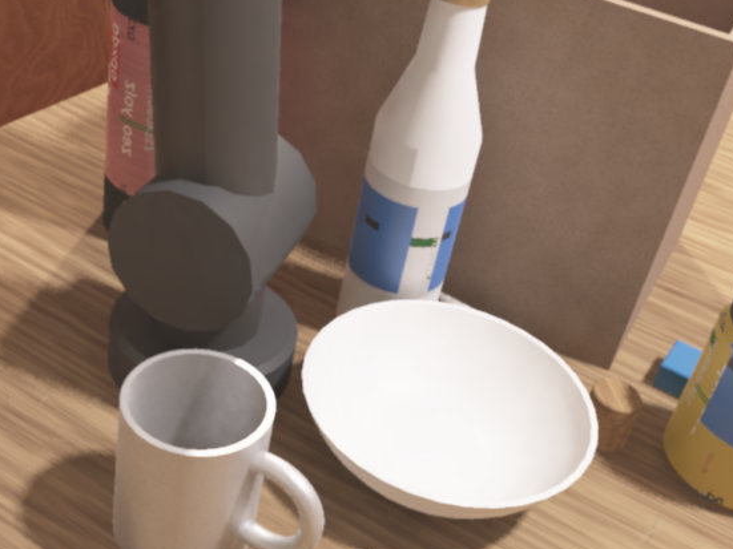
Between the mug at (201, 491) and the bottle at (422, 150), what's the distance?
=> 21.7 cm
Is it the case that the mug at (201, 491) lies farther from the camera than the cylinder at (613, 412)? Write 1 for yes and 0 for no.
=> 0
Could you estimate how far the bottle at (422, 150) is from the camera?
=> 53.2 cm
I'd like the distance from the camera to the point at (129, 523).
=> 44.1 cm
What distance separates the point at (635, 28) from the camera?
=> 53.0 cm
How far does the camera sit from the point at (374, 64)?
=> 61.3 cm
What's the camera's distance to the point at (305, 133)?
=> 66.1 cm
